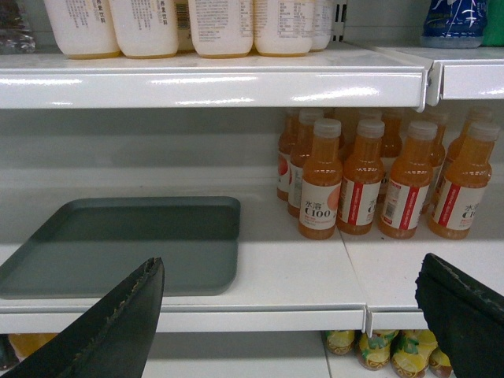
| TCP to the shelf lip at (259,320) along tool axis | 19.3 cm. |
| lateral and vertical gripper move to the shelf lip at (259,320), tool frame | Left by 1.0 cm and down by 27.6 cm. |
